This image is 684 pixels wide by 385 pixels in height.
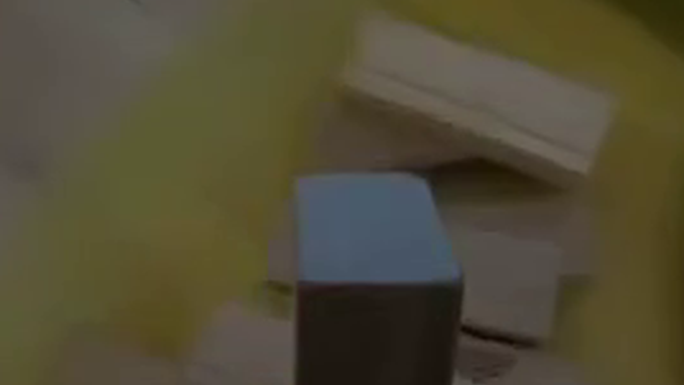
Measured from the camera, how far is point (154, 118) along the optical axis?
27.2cm

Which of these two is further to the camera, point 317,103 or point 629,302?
point 317,103

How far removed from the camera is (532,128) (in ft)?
0.77

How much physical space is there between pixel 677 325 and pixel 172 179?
0.518 feet

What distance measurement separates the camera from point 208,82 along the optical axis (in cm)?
27.5

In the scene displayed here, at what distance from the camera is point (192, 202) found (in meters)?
0.26

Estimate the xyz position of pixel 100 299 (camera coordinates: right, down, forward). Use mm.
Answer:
(-75, 33, 251)

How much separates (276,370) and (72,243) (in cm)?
8.8

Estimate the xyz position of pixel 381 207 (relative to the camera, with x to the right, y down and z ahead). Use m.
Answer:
(0.004, 0.002, 0.083)

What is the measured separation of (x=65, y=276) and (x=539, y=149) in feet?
0.48

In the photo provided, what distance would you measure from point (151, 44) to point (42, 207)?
2.59 inches

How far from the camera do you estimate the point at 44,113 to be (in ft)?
0.90

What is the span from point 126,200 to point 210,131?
3.5 centimetres

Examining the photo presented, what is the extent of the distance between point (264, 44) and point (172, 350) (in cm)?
10.5

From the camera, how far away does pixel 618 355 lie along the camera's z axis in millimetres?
241

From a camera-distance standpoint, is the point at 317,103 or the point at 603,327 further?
the point at 317,103

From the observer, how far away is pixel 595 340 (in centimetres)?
24.3

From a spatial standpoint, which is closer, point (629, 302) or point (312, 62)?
point (629, 302)

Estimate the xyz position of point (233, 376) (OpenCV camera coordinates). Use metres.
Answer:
(-0.029, 0.049, 0.215)

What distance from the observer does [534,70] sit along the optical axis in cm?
24.0

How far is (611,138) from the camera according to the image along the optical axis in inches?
10.33
